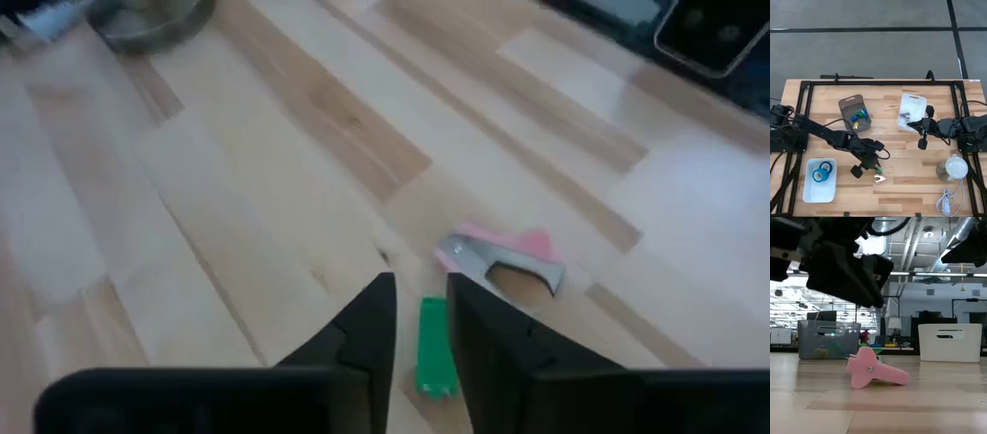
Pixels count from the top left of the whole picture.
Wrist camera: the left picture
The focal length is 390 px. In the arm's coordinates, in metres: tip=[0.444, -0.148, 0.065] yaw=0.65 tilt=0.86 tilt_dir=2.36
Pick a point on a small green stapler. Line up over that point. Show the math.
Small green stapler: at (435, 350)
Where the gripper would land: (435, 332)
Offset right in the image ≈ -0.001 m
Offset up in the image ≈ -0.006 m
Image right, in the arm's axes = (cos(yaw), sin(yaw)) = (cos(0.65), sin(0.65)) = (0.796, 0.605)
Image up, in the arm's axes = (-sin(yaw), cos(yaw)) = (-0.605, 0.796)
Move = offset right × image right + offset up × image up = -0.001 × (0.796, 0.605) + (-0.006) × (-0.605, 0.796) = (0.003, -0.005) m
New position = tip + move = (0.444, -0.148) + (0.003, -0.005) = (0.447, -0.153) m
Length of the move = √(0.003² + (-0.005)²) = 0.006 m
Lined up already (within 0.02 m)? 0.006 < 0.02, so yes
